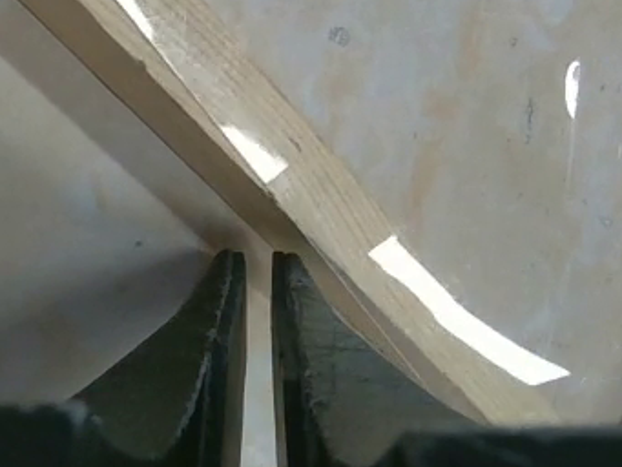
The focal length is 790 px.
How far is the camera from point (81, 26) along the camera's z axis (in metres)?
0.117

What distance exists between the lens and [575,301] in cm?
23.6

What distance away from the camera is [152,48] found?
0.121 meters

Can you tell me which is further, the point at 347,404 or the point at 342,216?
the point at 342,216

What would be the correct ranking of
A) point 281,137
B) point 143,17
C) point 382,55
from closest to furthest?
point 143,17
point 281,137
point 382,55

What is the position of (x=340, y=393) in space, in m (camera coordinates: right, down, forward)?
(0.003, 0.017, 0.085)

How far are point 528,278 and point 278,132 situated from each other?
0.333 ft

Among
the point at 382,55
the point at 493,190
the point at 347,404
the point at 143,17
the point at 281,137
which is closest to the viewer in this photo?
the point at 347,404

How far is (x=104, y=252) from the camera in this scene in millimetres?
136

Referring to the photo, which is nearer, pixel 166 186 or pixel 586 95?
pixel 166 186

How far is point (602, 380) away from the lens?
25.4 cm

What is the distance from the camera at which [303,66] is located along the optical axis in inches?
6.15

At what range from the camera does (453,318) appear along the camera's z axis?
0.202m

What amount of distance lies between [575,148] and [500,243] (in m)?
0.038

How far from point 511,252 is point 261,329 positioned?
8.2 cm

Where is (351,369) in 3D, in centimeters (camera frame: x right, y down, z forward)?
(0.4, 1.6, 9.4)

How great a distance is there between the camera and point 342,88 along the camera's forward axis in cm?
16.4

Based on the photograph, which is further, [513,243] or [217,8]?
[513,243]

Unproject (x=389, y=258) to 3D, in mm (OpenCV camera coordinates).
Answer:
(17, 5, 182)

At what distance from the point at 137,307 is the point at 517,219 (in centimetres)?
11.1

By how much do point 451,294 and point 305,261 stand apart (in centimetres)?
5.6

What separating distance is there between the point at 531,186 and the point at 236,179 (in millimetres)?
102

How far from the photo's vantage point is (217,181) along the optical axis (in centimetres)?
14.2
